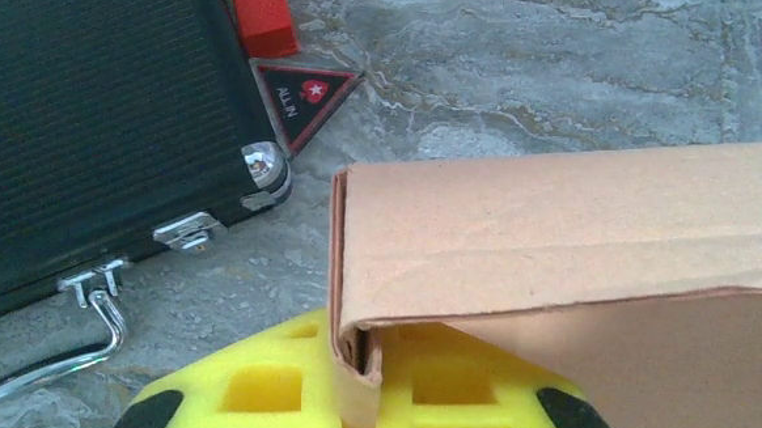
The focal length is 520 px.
Suppose a calibration error shifted a marker from the black-and-red triangular tag at (304, 94) to the chrome latch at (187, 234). In which direction is the shift, left or right?
Left.
Going to the chrome latch and then back again, does the gripper move leftward first, in the camera's view?
Yes.
After a vertical cut through the gripper's center, which piece, right or left, should I keep to get rid of the red block at (262, 13)?
Right.
If you stood opposite the camera facing the lens, which side is the paper box at (609, 267) on, right or left?
Left.
